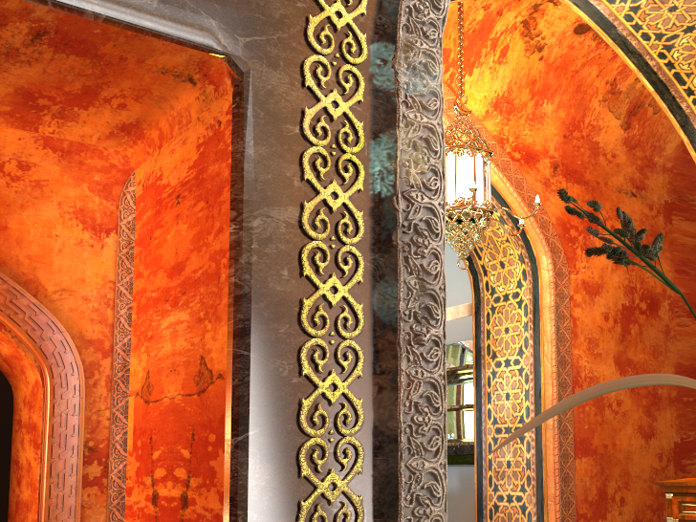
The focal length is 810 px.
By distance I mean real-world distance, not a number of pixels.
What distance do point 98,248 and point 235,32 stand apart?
10.6 ft

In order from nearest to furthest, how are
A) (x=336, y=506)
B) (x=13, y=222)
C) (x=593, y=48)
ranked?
(x=336, y=506) < (x=13, y=222) < (x=593, y=48)

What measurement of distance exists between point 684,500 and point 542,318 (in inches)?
103

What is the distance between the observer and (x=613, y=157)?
28.3ft

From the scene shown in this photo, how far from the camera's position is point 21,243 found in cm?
569

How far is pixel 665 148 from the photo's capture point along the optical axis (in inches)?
353

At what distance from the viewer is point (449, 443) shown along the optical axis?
30.1ft

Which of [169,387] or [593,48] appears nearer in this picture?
[169,387]

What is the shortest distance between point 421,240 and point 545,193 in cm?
529

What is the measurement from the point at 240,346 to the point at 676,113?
4.44 m

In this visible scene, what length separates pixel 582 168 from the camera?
8402mm

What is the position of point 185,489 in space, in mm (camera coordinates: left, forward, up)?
(551, 3014, -813)

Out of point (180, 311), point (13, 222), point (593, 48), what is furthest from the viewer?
point (593, 48)

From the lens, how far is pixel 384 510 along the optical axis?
2.92 m

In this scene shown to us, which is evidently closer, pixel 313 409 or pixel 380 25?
pixel 313 409

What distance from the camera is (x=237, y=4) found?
9.94 feet

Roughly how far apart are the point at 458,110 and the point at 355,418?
4017mm

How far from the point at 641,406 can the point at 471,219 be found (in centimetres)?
340

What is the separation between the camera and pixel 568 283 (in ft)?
26.2

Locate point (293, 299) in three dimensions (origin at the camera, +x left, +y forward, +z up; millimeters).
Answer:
(181, 2911, -136)

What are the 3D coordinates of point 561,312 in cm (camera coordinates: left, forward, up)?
(-209, 787, -49)

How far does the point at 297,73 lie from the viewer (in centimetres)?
310

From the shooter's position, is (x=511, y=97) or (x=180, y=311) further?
(x=511, y=97)
